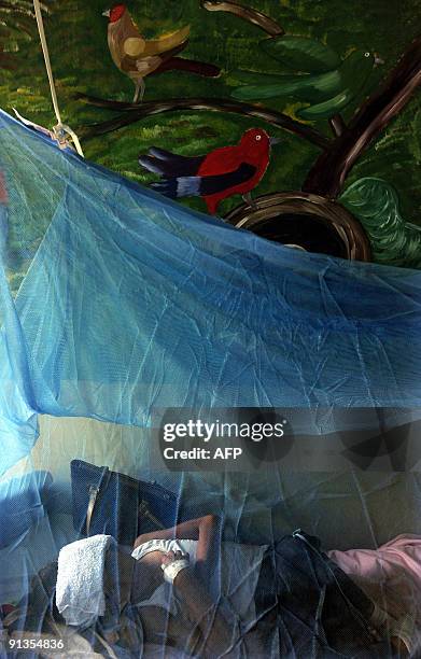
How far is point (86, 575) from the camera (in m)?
1.317
